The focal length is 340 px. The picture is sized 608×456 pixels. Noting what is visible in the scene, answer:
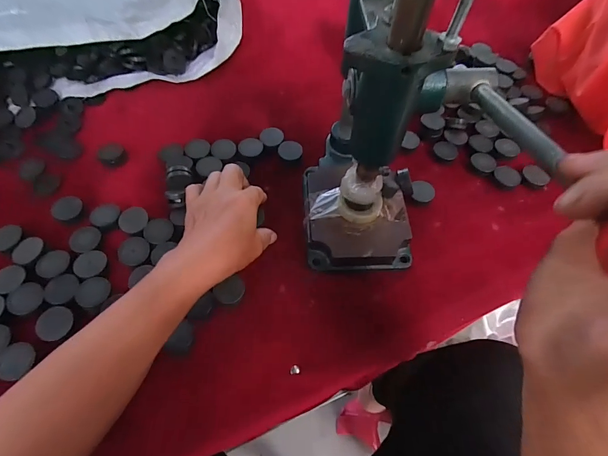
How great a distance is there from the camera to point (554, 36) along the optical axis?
1.748ft

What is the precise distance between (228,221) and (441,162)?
31.5 cm

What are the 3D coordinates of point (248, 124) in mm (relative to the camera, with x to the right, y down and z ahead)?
(-80, -150, 492)

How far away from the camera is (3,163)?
0.421 m

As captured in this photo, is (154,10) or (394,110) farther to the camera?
(154,10)

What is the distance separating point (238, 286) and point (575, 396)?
0.275 meters

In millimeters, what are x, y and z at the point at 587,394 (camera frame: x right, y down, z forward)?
(144, 85, 175)

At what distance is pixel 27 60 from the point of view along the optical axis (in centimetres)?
51.0

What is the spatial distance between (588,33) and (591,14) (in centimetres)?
3.0

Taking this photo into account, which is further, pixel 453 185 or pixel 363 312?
pixel 453 185

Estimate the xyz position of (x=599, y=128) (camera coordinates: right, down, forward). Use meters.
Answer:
(0.410, -0.138, 0.483)

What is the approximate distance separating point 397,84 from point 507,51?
0.546 metres

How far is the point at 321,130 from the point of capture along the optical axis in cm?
47.3

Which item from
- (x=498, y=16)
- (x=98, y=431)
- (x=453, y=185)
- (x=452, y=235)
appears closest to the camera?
(x=98, y=431)

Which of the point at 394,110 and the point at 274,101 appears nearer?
the point at 394,110

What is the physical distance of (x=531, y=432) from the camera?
0.767ft

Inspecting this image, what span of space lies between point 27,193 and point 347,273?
0.400 m

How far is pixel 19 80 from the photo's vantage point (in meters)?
0.488

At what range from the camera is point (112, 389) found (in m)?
0.249

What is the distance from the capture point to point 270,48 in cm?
56.0

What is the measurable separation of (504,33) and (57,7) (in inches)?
29.24

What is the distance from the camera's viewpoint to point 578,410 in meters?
0.191

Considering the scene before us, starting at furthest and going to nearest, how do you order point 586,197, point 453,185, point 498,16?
point 498,16 → point 453,185 → point 586,197
